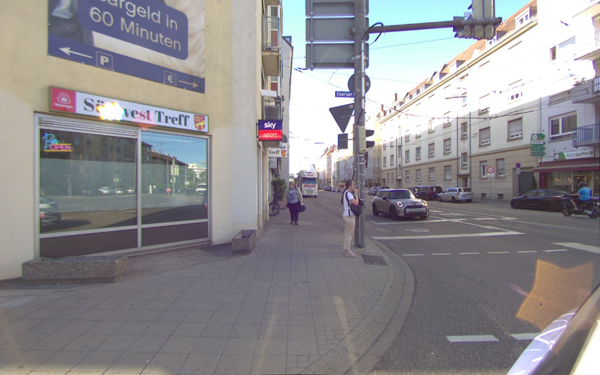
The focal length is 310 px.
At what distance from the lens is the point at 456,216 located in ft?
48.5

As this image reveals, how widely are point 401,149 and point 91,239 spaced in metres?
53.5

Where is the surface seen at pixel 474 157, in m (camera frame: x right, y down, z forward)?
(19.29, -2.81, 33.58)

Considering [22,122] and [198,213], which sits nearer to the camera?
[22,122]

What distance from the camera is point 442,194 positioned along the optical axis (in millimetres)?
32657

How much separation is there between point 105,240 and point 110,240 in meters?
0.09

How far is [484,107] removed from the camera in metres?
32.1

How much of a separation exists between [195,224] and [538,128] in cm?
2879

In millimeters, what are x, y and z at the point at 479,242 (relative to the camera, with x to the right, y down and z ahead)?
(4885, 1508, 8257)

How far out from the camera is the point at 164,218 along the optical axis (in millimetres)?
6861

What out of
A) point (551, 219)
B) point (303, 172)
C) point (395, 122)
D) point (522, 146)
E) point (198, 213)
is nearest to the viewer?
point (198, 213)

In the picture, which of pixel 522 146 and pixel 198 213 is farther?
pixel 522 146

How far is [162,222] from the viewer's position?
6794mm

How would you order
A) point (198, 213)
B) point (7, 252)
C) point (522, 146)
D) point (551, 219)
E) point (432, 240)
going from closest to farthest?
point (7, 252) < point (198, 213) < point (432, 240) < point (551, 219) < point (522, 146)

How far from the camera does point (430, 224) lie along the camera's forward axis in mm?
12492

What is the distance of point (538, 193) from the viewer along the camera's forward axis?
20.5m

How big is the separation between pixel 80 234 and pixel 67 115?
6.79 feet

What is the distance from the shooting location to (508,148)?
2833cm

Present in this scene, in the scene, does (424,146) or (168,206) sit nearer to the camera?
(168,206)

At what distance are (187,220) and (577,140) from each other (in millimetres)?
27020

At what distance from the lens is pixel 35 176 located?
5.16 metres

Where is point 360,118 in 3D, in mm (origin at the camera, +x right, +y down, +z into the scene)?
(1622, -1593, 7853)

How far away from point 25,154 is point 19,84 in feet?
3.57
